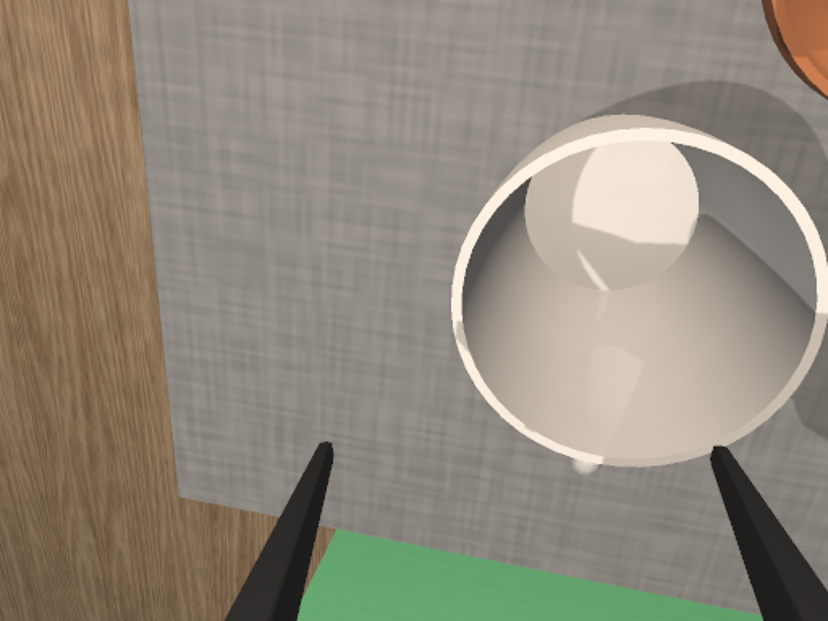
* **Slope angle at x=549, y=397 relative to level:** 87 degrees
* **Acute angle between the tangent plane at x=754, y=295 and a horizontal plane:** 86 degrees
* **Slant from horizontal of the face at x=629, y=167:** 0 degrees
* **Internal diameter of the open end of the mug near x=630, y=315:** 0.092 m
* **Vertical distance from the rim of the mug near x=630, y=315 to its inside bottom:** 0.116 m
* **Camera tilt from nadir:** 27 degrees
